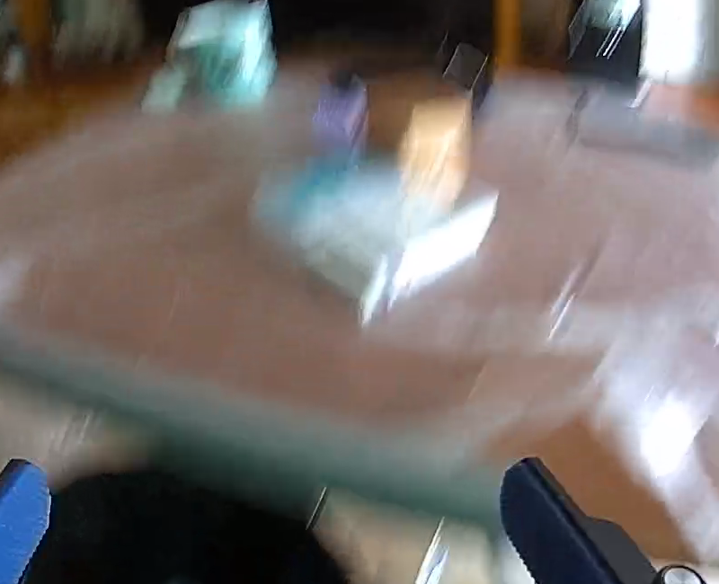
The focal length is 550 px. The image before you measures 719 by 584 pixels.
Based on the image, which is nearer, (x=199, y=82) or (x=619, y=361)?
(x=619, y=361)

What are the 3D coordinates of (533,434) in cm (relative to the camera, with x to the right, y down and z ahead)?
(6.7, 5.3, 19.9)

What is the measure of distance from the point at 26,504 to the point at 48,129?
2314mm

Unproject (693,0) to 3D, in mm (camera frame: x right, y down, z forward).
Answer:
(1106, -926, 1361)

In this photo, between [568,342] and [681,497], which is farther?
[568,342]

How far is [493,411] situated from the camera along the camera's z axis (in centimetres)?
20.6

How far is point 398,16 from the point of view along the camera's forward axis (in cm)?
148.0

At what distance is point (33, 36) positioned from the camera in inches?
79.27

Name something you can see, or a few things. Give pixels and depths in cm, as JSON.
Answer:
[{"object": "plastic-covered table", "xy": [486, 322], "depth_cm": 24.8}]

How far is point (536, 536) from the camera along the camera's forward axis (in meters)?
0.095

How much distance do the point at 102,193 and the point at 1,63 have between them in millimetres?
2631

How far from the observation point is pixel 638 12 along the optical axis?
1149mm

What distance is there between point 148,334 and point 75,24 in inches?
87.66

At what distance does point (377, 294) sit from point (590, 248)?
0.125 metres

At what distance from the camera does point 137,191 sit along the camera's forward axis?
0.368 metres

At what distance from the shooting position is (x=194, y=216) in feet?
1.096

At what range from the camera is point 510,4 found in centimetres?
131.5

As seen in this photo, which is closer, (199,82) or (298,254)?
(298,254)
